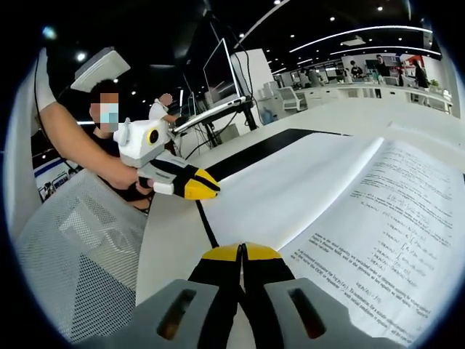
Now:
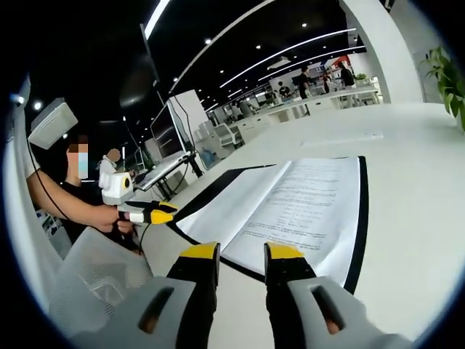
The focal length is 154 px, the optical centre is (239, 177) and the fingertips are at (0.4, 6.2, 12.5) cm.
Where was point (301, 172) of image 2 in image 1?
[405, 162]
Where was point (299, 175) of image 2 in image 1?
[403, 166]
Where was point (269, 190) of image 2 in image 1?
[357, 174]
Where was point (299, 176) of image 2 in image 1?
[403, 167]
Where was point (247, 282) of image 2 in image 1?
out of view
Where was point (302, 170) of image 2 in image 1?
[405, 159]
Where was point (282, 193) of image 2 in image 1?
[381, 188]
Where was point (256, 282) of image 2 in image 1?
out of view
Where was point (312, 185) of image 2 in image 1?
[423, 192]
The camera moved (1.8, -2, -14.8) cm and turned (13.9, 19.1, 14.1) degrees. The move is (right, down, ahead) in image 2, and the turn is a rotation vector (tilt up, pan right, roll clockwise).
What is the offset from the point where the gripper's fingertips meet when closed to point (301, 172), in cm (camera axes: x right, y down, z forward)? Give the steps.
Same point in image 1: (405, 162)
Lens distortion: too large to triangulate
Estimated depth ≈ 31.9 cm
Right of the camera ≈ 13.8 cm
Down from the camera ≈ -1.1 cm
Offset = (right, down, depth) - fingertips = (13.8, -1.1, 31.9) - (0.4, 6.2, 12.5) = (13.4, -7.3, 19.4) cm
If I closed now, would that point be between the fingertips? no
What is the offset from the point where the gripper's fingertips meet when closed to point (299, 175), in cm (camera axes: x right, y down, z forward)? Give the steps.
Same point in image 1: (403, 166)
Lens distortion: too large to triangulate
Estimated depth ≈ 31.2 cm
Right of the camera ≈ 13.0 cm
Down from the camera ≈ -0.5 cm
Offset = (right, down, depth) - fingertips = (13.0, -0.5, 31.2) - (0.4, 6.2, 12.5) = (12.6, -6.7, 18.7) cm
If I closed now, would that point be between the fingertips? no
